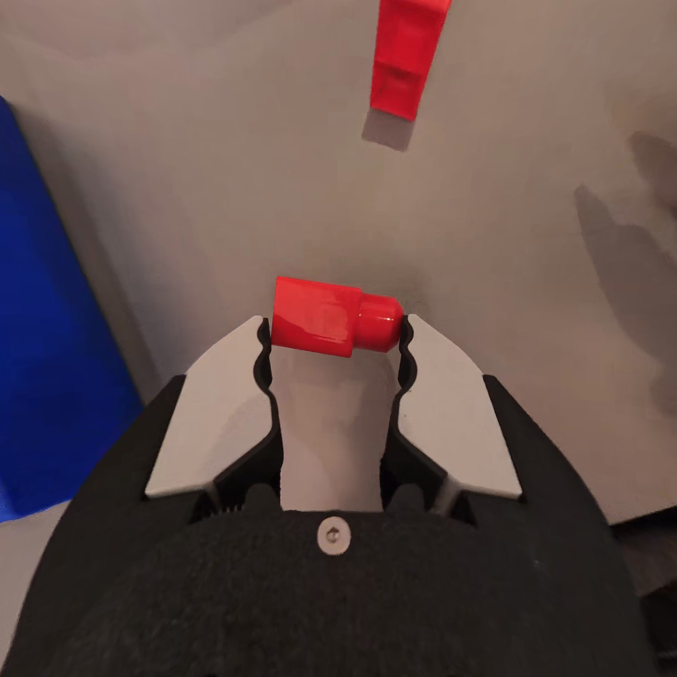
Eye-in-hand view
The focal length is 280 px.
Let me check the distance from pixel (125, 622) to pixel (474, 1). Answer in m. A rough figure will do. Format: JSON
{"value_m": 0.31}
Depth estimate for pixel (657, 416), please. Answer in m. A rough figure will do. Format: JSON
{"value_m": 0.20}
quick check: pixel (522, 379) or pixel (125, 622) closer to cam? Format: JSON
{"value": "pixel (125, 622)"}
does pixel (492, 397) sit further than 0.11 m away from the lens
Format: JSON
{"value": false}
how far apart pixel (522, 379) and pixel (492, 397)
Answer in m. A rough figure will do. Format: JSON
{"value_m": 0.15}
